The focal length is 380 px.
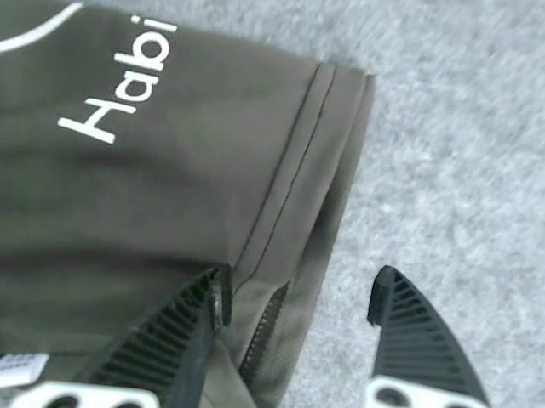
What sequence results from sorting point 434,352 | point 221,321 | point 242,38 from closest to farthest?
point 434,352 → point 221,321 → point 242,38

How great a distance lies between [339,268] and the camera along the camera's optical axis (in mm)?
155

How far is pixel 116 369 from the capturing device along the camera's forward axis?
81 mm

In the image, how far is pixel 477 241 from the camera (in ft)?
0.508

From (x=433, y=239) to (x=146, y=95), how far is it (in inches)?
4.78

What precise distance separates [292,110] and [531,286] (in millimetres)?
118

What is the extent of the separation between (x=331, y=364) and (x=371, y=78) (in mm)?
116

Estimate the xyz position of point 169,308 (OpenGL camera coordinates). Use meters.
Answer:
(-0.029, -0.027, -0.101)

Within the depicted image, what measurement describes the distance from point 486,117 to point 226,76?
0.105 m

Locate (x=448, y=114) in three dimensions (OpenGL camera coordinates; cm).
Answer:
(6.9, 3.7, -15.7)

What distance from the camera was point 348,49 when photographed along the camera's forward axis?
0.515ft

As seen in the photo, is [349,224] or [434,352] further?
[349,224]

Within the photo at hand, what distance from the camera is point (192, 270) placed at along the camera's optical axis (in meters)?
0.130

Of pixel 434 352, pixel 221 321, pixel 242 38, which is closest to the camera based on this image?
pixel 434 352

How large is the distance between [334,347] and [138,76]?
12.6 centimetres

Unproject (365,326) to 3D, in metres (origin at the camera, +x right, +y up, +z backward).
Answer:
(0.035, -0.049, -0.155)

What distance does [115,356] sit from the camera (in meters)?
0.084

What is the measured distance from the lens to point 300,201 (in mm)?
140

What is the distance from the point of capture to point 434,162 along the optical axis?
0.156 m

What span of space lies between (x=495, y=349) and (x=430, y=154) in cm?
8.2

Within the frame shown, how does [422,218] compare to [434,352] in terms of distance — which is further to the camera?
[422,218]

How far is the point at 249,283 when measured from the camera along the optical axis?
0.448ft

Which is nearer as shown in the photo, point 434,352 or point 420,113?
point 434,352
